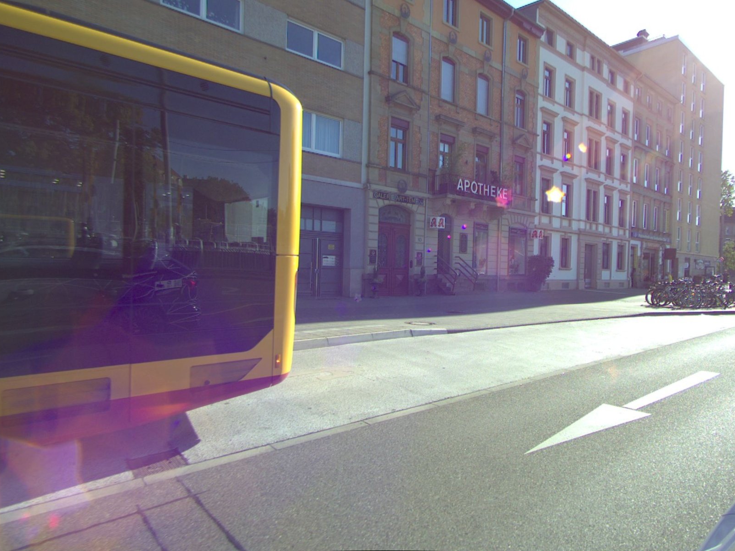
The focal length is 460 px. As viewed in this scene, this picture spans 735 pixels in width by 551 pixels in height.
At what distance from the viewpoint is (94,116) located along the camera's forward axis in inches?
134

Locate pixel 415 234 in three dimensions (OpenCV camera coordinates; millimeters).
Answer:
(2238, -1811, 20872)

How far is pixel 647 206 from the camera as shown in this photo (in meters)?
38.5

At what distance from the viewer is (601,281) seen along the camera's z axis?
32262 mm

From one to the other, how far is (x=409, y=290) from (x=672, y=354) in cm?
1358

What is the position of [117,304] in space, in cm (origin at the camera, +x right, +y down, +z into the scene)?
(-190, 21, 357)

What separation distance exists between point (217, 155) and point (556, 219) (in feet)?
91.7

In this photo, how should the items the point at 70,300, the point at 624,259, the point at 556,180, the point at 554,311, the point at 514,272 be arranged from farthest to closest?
1. the point at 624,259
2. the point at 556,180
3. the point at 514,272
4. the point at 554,311
5. the point at 70,300

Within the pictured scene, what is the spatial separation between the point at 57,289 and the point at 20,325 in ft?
1.06

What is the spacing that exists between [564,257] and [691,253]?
955 inches

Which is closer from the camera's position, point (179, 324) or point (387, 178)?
point (179, 324)

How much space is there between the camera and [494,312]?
1381cm

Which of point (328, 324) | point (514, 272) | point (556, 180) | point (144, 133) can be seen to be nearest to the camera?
point (144, 133)

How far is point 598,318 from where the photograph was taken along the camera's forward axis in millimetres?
12673

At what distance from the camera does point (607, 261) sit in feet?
111

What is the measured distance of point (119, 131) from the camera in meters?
3.62

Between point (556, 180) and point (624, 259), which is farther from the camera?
point (624, 259)

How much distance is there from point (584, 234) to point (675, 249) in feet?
50.3

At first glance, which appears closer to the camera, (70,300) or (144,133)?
(70,300)

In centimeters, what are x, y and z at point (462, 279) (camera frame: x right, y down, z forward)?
(473, 19, 2228)

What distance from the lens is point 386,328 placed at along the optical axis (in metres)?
8.98

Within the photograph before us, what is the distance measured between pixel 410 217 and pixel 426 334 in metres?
12.4

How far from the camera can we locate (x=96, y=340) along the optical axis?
351 centimetres
